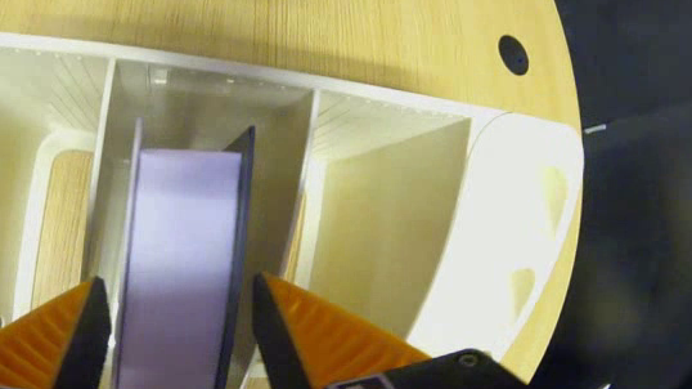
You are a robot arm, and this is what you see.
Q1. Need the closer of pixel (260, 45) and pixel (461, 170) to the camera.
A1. Pixel (461, 170)

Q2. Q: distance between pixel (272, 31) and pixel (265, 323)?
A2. 29.9 centimetres

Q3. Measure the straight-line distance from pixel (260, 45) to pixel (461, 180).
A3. 23.5 centimetres

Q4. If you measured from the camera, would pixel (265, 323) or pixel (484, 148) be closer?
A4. Pixel (265, 323)

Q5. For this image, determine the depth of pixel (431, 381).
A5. 8.9 centimetres

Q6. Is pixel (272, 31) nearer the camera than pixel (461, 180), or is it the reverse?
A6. Pixel (461, 180)

